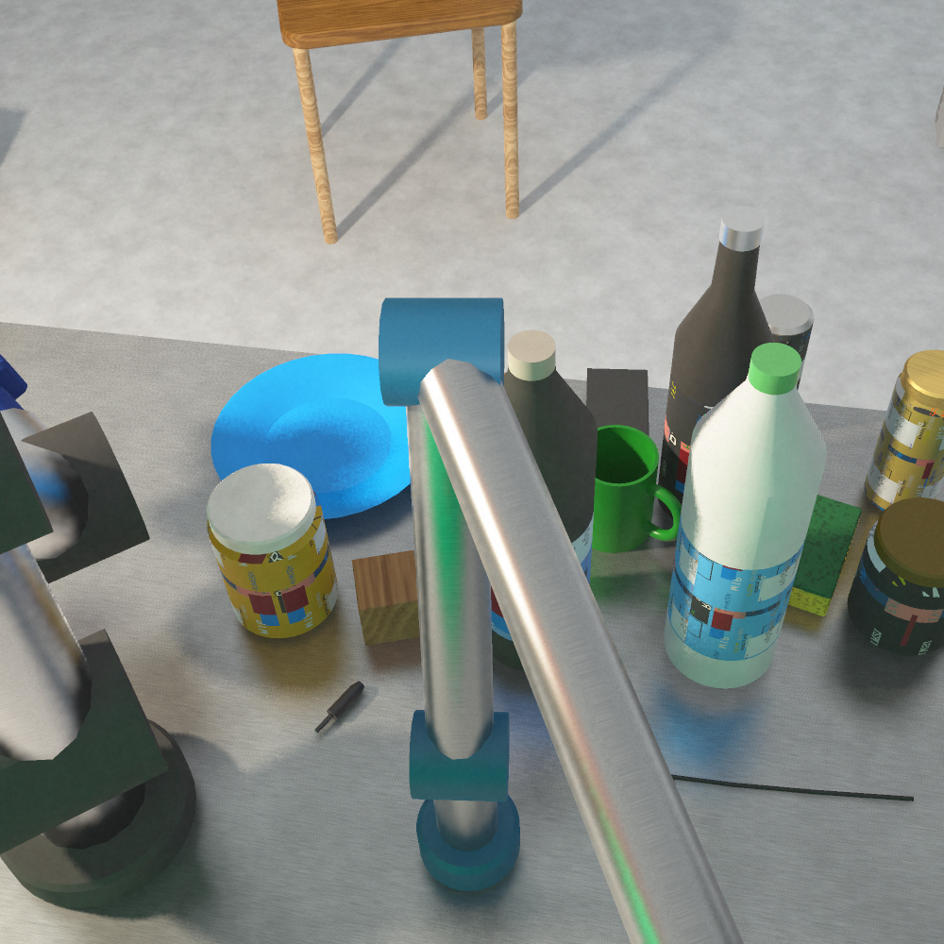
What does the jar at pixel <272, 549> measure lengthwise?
That's around 0.144 meters.

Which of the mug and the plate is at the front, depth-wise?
It's the mug.

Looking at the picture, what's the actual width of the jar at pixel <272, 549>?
Best guess: 0.085 meters.

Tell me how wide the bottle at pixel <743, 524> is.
Something like 0.085 meters.

